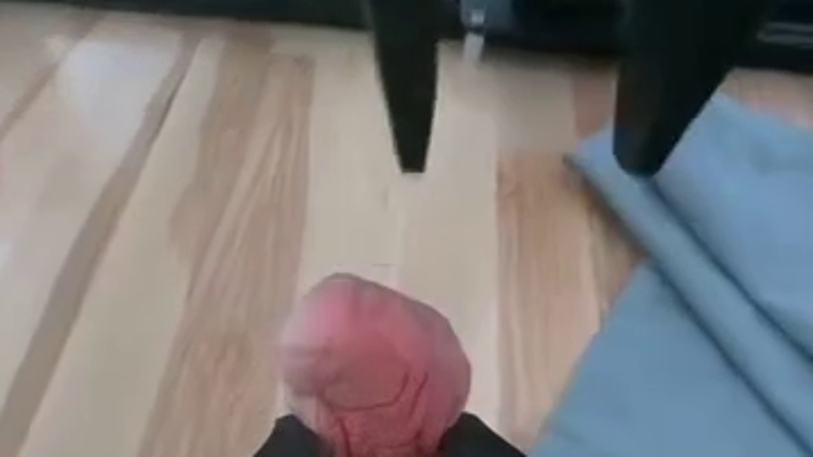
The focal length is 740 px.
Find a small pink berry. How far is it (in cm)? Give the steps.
Position in the image: (375, 383)
Endpoints: (281, 347), (445, 429)
Size in the image = sqrt((445 - 281)**2 + (429 - 347)**2) = 183 px
Real size ~ 2.5 cm
Distance from the camera = focal length * real size / size in the image = 740 * 2.5 / 183 = 10.1 cm
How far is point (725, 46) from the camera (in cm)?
11.2
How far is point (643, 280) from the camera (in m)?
0.328
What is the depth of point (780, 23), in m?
0.449
